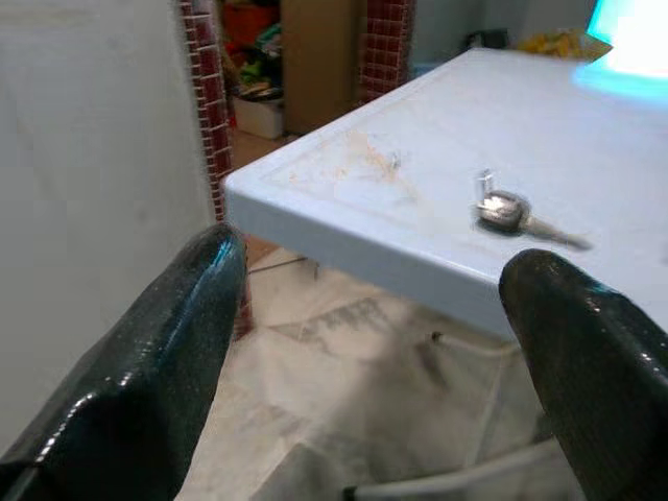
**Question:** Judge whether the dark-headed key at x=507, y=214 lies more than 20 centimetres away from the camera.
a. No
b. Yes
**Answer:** b.

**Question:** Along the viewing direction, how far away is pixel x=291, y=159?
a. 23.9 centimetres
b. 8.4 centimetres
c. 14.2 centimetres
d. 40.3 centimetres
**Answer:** d.

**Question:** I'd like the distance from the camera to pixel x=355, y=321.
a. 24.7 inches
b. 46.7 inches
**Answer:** b.

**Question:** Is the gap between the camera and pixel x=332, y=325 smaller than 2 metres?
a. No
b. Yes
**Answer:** b.

